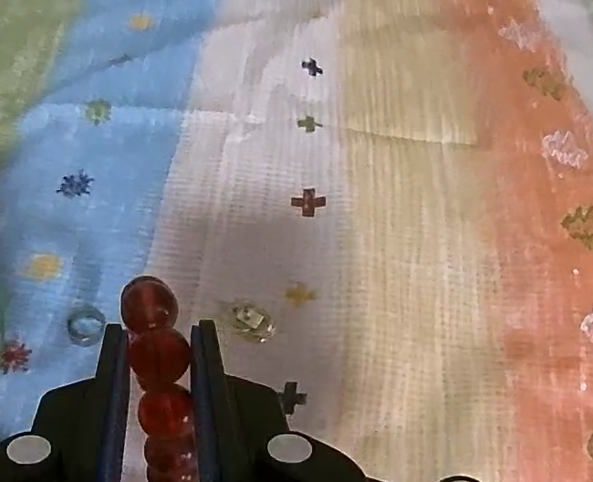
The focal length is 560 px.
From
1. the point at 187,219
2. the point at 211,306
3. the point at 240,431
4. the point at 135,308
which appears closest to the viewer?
the point at 240,431

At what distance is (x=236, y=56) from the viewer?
39.3 centimetres

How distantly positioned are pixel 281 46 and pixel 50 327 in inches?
10.21

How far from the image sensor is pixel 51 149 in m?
0.338

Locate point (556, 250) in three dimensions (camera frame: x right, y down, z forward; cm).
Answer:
(16.5, 0.8, 32.7)

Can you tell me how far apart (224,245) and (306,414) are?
0.105m

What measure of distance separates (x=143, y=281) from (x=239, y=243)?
0.180 m

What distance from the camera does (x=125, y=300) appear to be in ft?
0.420

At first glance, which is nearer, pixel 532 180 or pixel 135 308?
pixel 135 308

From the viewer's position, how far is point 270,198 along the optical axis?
32.7 centimetres

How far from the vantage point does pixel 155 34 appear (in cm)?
40.8

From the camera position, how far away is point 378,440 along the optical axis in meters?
0.255

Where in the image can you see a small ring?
[86,323]

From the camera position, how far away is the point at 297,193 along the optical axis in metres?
0.331

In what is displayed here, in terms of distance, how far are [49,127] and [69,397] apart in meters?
0.307

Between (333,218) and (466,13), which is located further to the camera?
(466,13)

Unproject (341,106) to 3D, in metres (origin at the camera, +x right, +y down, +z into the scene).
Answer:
(0.032, -0.090, 0.373)

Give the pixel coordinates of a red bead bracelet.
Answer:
(161,353)

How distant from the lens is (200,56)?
39.2 cm
